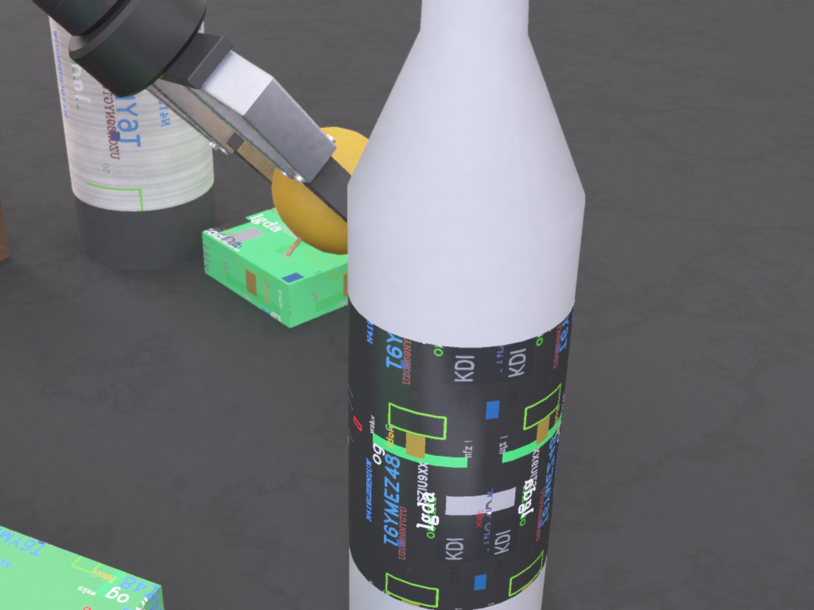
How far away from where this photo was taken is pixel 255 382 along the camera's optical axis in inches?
23.62

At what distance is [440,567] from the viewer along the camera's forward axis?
39.4 cm

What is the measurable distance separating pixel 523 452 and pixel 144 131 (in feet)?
1.23

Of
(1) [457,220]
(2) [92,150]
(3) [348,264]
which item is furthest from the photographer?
(2) [92,150]

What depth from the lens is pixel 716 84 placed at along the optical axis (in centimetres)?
104.0

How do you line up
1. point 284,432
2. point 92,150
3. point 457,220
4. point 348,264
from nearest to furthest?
point 457,220, point 348,264, point 284,432, point 92,150

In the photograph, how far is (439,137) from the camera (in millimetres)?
330

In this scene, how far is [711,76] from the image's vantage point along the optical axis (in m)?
1.06

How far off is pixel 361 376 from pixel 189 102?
21.7 centimetres

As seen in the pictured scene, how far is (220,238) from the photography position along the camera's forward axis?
26.79 inches

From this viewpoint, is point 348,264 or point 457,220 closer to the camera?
point 457,220

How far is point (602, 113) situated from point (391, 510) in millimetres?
646

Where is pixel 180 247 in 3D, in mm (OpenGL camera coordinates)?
(-141, 36, -709)

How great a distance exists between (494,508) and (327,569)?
0.12 metres

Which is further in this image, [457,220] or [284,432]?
[284,432]

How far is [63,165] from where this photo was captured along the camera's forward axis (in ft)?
2.77

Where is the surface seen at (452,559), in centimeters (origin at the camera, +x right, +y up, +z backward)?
(1.6, -8.8, -39.2)

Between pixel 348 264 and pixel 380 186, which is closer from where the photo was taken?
pixel 380 186

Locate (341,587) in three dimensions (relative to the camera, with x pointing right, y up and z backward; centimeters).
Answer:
(-2.7, -11.6, -46.9)

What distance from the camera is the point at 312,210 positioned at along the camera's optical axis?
0.52 meters

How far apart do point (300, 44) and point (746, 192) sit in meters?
0.49

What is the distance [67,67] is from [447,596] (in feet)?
1.33

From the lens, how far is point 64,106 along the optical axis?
67.3cm
